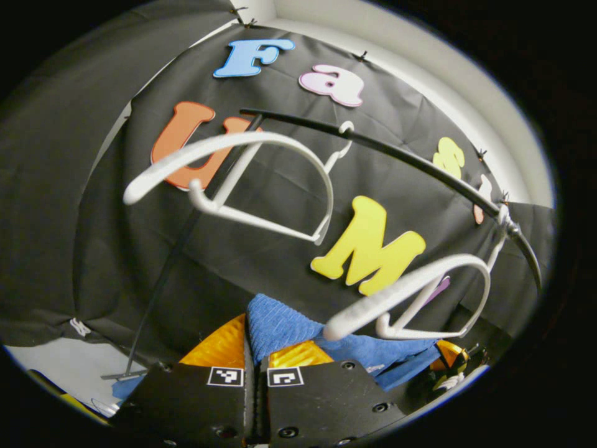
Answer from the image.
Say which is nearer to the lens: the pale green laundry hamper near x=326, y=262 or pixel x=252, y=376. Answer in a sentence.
I don't see a pale green laundry hamper.
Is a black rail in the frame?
yes
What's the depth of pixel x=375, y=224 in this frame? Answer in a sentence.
Pixel x=375, y=224 lies at roughly 53.8 cm from the camera.
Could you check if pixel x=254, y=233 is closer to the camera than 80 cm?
yes
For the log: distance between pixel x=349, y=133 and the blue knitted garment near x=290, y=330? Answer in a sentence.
In the real scene, pixel x=349, y=133 and the blue knitted garment near x=290, y=330 are separated by 23.5 cm, point to point.
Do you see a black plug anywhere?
no
